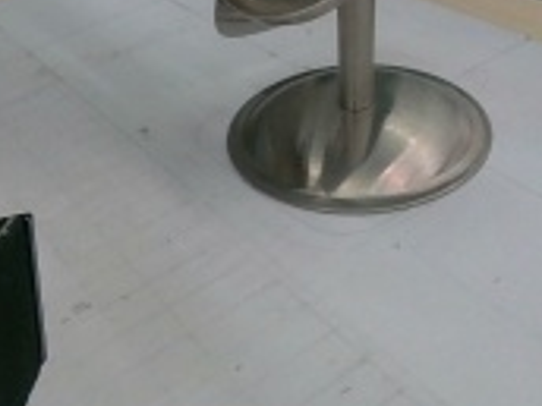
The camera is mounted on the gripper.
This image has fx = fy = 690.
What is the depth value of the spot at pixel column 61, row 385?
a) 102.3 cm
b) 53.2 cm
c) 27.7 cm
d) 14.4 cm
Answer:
c
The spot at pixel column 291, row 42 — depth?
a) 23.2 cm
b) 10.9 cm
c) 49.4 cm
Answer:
c
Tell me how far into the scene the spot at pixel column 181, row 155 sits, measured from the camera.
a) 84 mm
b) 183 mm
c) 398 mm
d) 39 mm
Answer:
c
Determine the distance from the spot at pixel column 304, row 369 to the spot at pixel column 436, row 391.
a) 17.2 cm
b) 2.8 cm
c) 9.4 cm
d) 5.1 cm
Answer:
d
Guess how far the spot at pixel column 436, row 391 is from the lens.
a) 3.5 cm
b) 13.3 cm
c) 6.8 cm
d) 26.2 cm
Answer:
d
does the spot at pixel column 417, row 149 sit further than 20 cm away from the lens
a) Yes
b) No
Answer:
a
